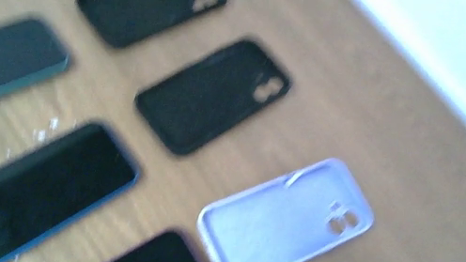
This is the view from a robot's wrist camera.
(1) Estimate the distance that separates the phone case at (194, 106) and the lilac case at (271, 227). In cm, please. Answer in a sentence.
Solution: The real-world distance between the phone case at (194, 106) and the lilac case at (271, 227) is approximately 13.5 centimeters.
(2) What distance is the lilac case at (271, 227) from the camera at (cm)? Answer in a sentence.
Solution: From the lens, the lilac case at (271, 227) is about 32.6 centimeters away.
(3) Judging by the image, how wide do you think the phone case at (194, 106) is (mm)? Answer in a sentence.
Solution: The real width of the phone case at (194, 106) is roughly 76 millimeters.
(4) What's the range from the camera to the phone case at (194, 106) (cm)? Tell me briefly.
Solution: The phone case at (194, 106) sits 35.0 centimeters from the camera.
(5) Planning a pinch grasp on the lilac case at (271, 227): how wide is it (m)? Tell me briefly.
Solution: Width-wise, the lilac case at (271, 227) comes in at 0.077 meters.
